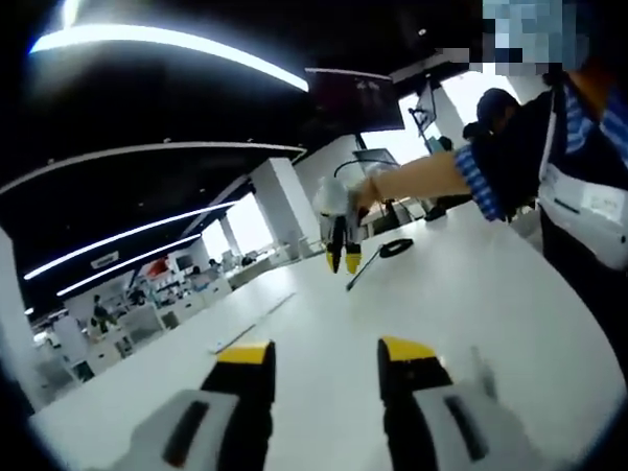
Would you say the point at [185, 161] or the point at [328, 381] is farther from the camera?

The point at [185, 161] is the more distant one.

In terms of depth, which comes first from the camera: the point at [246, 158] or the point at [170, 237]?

That would be the point at [246, 158].

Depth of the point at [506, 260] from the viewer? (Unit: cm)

It's about 22.7 centimetres away.

